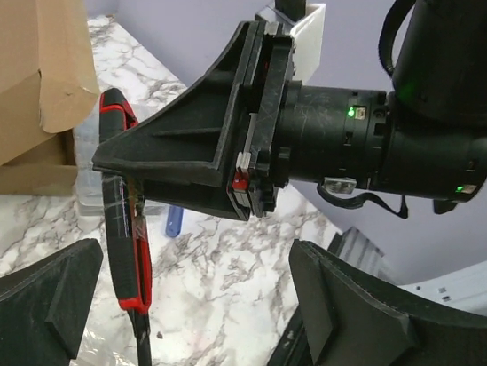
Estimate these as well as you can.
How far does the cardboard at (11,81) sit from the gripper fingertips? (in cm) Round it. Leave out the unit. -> 30
